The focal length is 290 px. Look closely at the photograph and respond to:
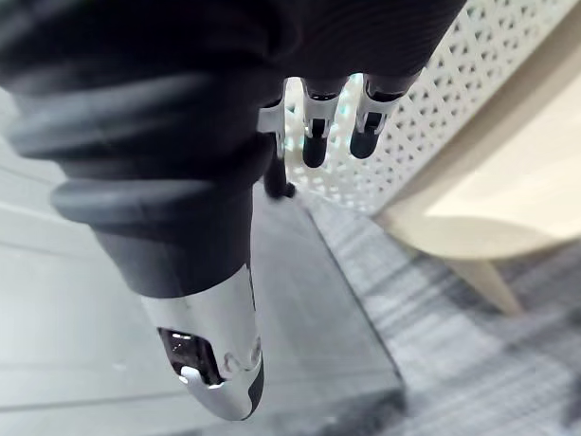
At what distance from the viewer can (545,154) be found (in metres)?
0.199

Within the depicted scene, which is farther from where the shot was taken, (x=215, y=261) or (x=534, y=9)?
(x=534, y=9)

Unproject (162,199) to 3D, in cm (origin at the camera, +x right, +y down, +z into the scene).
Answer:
(-2.2, -0.3, 4.9)

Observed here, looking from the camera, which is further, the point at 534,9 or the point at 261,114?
the point at 534,9

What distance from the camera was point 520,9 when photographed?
0.607 ft

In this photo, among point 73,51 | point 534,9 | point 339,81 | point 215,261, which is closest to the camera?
point 73,51

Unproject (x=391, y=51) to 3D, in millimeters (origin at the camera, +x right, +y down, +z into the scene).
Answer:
(24, -40, 72)

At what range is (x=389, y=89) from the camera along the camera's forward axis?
11.9 centimetres

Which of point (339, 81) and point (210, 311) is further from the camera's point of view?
point (339, 81)

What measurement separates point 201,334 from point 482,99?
10.20 inches

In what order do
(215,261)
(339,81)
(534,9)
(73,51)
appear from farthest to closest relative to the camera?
(534,9) > (339,81) > (215,261) > (73,51)

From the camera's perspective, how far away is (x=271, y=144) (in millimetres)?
66

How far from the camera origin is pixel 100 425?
195mm

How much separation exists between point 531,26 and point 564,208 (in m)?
0.122

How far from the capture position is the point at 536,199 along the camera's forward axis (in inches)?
7.59

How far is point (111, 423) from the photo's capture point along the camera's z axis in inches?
7.87

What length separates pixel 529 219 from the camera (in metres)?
0.192

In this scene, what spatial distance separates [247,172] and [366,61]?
45 millimetres

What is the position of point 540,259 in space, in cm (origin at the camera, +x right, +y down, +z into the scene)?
(40.4, 6.7, 46.6)

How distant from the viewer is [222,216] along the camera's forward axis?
0.056 meters

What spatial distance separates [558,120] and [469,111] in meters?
0.055

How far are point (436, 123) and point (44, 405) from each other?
1.150 feet

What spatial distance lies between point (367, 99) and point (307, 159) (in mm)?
56
